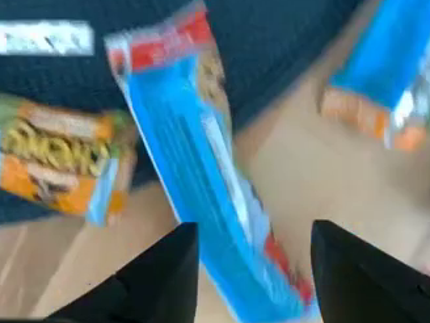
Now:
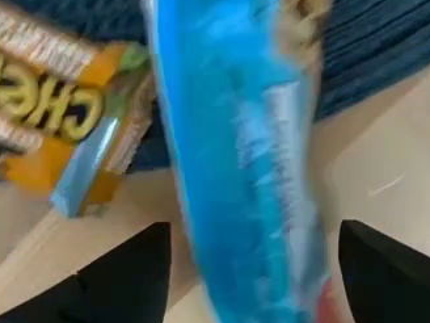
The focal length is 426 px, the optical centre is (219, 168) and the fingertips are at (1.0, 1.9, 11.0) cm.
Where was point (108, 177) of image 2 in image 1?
[118, 195]
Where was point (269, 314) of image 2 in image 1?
[236, 253]
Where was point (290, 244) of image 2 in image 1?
[235, 206]
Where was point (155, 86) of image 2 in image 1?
[138, 133]
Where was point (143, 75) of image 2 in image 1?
[129, 128]
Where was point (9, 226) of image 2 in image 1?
[55, 247]
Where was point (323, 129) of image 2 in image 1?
[241, 137]
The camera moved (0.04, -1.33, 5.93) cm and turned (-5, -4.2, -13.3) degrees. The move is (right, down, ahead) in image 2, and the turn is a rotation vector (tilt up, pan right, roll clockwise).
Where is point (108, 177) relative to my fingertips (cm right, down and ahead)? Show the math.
Same point in image 1: (118, 195)
Lens distortion: small
With the camera's turn undone = (118, 195) rotated by (5, 4.2, 13.3) degrees = (151, 138)
Shift in x = 151 - 108 = 43 px
Pixels from centre = 151 - 219 = -68 px
Depth = (focal length * move right - pixels from centre * move ahead) / shift = (426 * 0.04 - (-68) * 5.93) / 43 = (17.04 - (-403.24)) / 43 = 420.28 / 43 = 9.8 cm
Right of the camera = (x - centre x) * depth / focal length = (108 - 219) * 9.8 / 426 = -2.6 cm
Down from the camera = (y - centre y) * depth / focal length = (177 - 168) * 9.8 / 426 = 0.2 cm
Offset = (right, down, depth) - fingertips = (-2.6, 0.2, 9.8) - (1.0, 1.9, 11.0) = (-3.6, -1.7, -1.2) cm
Is that point where the fingertips would close? no
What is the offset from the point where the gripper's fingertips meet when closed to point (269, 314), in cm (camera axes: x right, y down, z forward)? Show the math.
Same point in image 1: (236, 253)
Lens distortion: small
With the camera's turn undone = (236, 253) rotated by (5, 4.2, 13.3) degrees = (251, 221)
Shift in y = 221 - 314 = -93 px
Pixels from centre = 221 - 168 = 53 px
Depth = (focal length * move down - pixels from centre * move ahead) / shift = (426 * (-1.33) - 53 * 5.93) / (-93) = (-566.58 - 314.29) / (-93) = -880.87 / (-93) = 9.5 cm
Right of the camera = (x - centre x) * depth / focal length = (269 - 219) * 9.5 / 426 = 1.1 cm
Down from the camera = (y - centre y) * depth / focal length = (314 - 168) * 9.5 / 426 = 3.3 cm
Offset = (right, down, depth) - fingertips = (1.1, 3.3, 9.5) - (1.0, 1.9, 11.0) = (0.1, 1.4, -1.5) cm
Is that point where the fingertips would close? yes
